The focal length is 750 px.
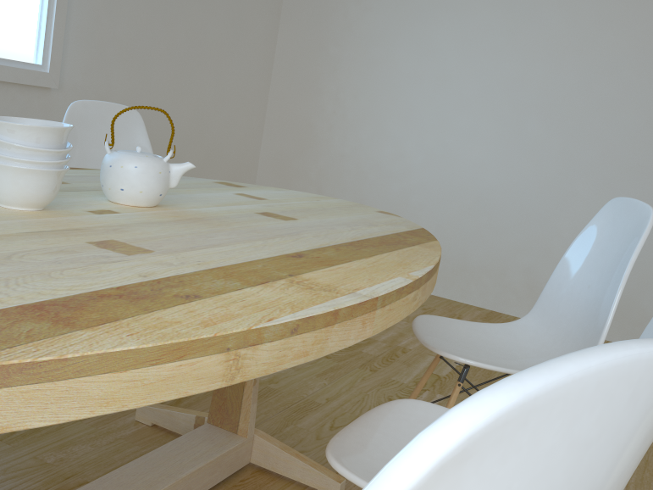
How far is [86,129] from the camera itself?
2604 mm

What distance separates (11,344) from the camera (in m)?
0.70

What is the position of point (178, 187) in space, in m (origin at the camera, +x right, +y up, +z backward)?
(-0.40, 0.15, -2.01)

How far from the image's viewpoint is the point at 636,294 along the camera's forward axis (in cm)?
414

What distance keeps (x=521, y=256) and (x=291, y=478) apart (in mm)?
2733

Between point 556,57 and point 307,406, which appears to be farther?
point 556,57

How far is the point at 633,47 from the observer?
4037mm

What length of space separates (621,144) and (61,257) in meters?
3.69

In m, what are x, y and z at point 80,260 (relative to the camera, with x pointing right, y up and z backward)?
(-0.34, -0.02, -1.05)

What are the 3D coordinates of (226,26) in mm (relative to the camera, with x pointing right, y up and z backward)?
(-596, 1301, -4448)

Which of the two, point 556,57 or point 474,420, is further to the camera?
point 556,57

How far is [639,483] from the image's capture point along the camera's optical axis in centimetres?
240

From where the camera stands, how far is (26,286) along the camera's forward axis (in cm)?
89

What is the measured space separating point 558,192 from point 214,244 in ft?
10.9

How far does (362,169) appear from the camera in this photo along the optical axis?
479cm

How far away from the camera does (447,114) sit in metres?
4.52

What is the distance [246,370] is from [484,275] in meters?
3.77

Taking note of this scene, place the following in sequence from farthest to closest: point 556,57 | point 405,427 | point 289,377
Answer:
1. point 556,57
2. point 289,377
3. point 405,427

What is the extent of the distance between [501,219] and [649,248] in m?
0.82

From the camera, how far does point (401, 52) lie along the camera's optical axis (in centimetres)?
461

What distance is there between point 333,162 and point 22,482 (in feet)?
11.0

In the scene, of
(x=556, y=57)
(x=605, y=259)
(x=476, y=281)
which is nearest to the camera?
(x=605, y=259)

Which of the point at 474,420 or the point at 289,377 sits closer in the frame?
the point at 474,420
